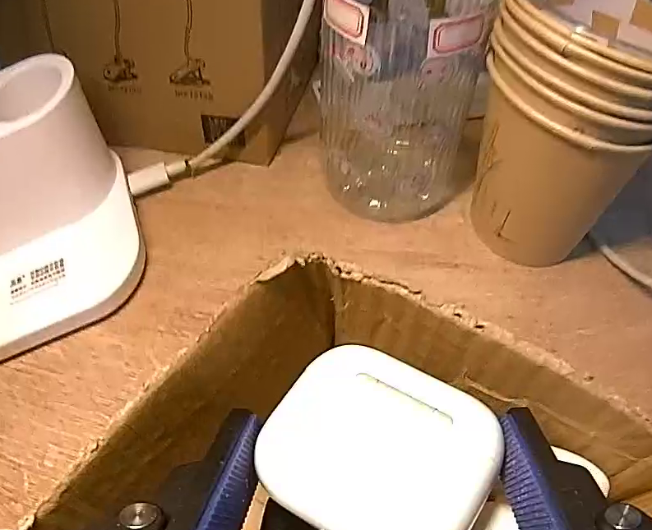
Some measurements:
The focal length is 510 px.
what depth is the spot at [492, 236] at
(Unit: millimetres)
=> 210 mm, roughly.
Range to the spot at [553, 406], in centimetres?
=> I'd say 11.9 cm.
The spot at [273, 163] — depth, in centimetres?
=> 24.9 cm or so.
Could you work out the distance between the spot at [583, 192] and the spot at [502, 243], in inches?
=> Best guess: 2.0 in.
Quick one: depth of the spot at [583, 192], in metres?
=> Approximately 0.165 m.
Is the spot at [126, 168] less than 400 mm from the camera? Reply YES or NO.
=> YES
